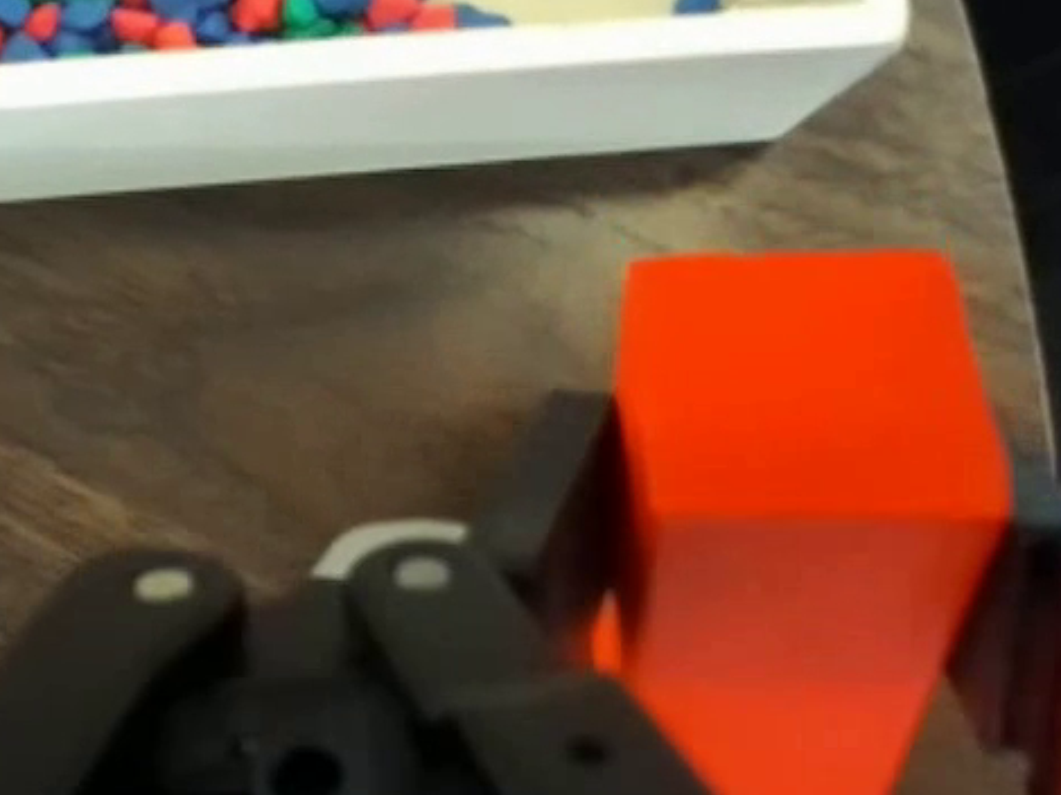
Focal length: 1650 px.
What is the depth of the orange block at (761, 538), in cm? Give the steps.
Physical size ~ 3.2 cm
Endpoints: (632, 532), (995, 550)
Size in the image = sqrt((995 - 632)**2 + (550 - 532)**2) = 363 px
Distance = focal length * physical size / size in the image = 1650 * 3.2 / 363 = 14.5 cm
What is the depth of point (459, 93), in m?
0.19
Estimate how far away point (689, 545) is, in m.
0.15
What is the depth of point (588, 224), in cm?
23.9
